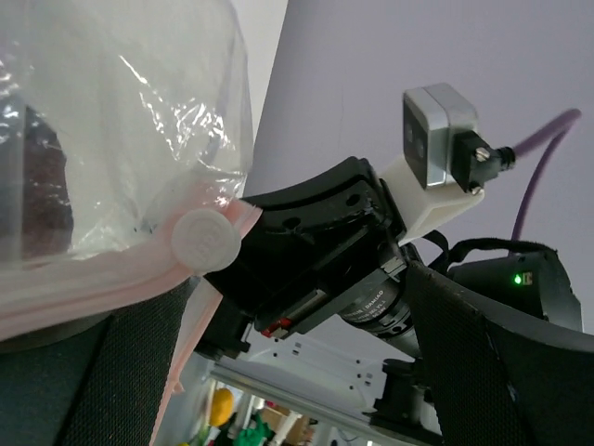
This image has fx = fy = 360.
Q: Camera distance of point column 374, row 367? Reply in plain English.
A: 48.9 centimeters.
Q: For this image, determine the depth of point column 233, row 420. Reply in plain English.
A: About 135.0 centimeters.
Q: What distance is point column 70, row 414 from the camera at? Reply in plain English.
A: 7.1 centimeters or so.
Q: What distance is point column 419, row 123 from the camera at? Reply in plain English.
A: Maybe 17.4 centimeters.
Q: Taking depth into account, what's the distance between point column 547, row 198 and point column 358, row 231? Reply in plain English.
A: Roughly 66.6 centimeters in a straight line.
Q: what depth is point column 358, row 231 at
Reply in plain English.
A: I'd estimate 18.5 centimeters.
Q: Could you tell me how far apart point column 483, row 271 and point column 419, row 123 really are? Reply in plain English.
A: Roughly 11.2 centimeters.
